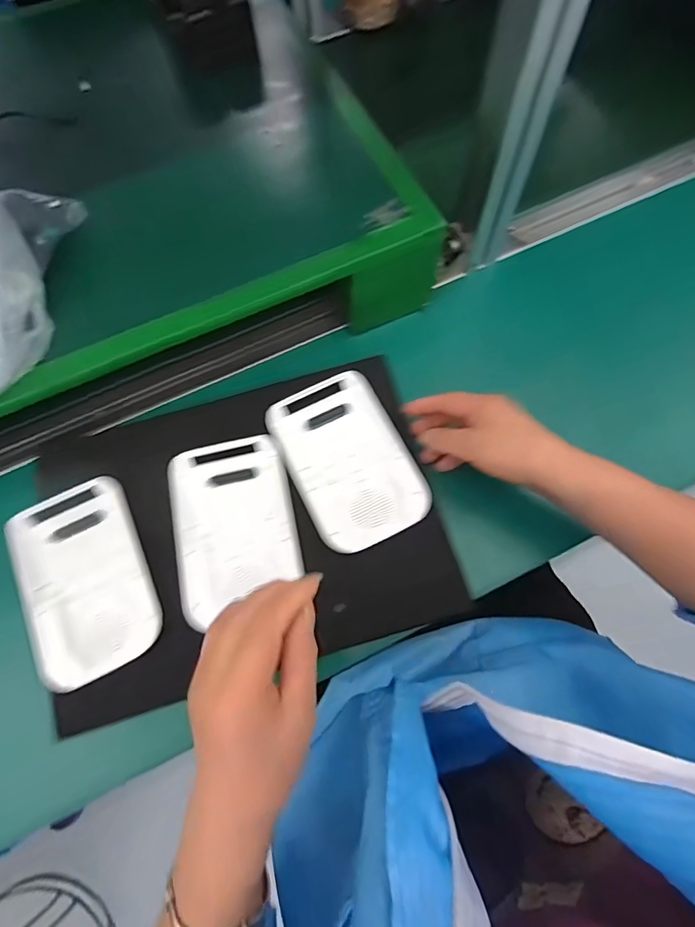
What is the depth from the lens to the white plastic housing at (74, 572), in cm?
39.1
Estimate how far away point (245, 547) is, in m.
0.396
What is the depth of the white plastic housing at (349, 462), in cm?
42.0
